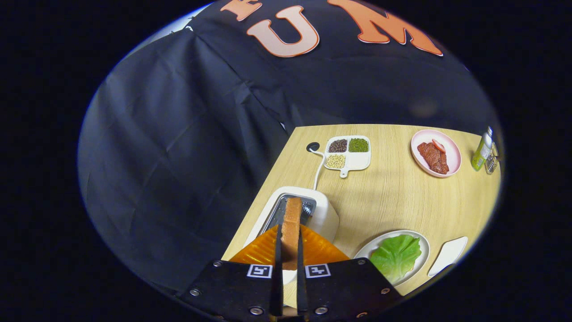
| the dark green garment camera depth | dark green garment not visible |
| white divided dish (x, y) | (x=357, y=160) |
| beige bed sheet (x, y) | not visible |
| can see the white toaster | yes |
